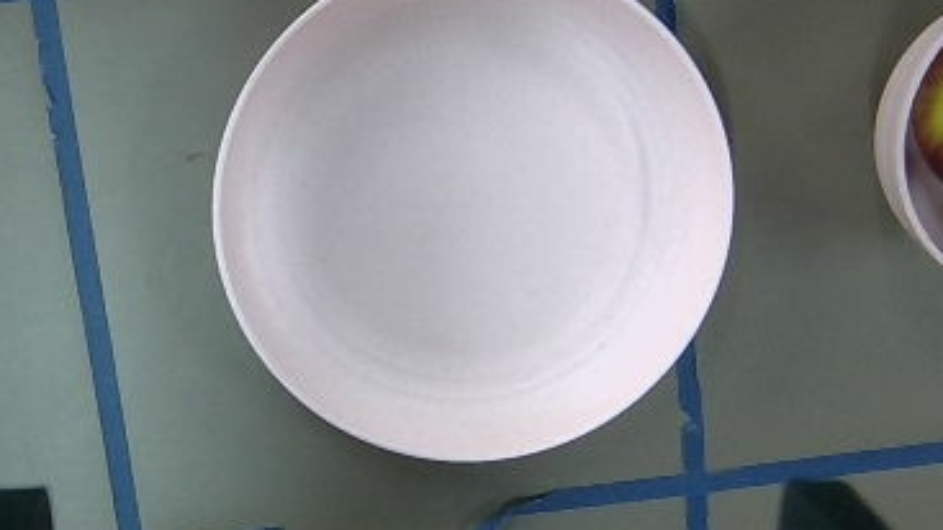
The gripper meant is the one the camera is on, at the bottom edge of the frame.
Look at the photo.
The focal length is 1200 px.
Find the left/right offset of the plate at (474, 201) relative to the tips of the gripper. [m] Right 0.040 m
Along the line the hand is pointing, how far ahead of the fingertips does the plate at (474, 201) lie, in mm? About 324 mm
